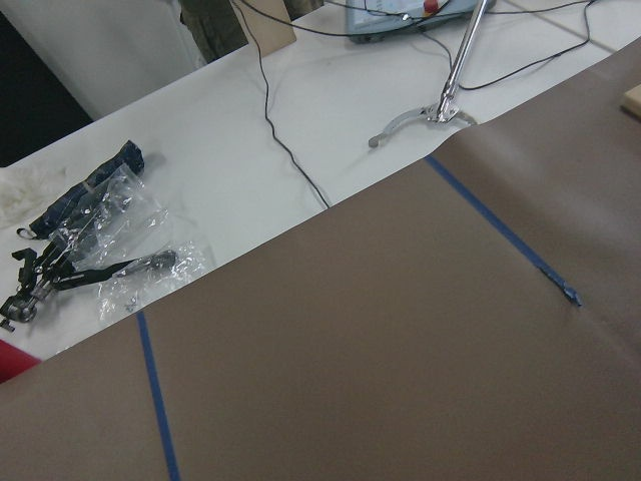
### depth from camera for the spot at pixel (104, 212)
Estimated at 790 mm.

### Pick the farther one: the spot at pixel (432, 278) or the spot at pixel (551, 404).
The spot at pixel (432, 278), it's more distant.

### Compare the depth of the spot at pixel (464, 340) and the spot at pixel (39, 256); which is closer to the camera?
The spot at pixel (464, 340) is closer.

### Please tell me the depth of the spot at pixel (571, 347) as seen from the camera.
The depth is 396 mm.

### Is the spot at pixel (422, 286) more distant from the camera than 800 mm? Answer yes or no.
No.

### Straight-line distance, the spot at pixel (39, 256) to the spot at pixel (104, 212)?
Around 147 mm.

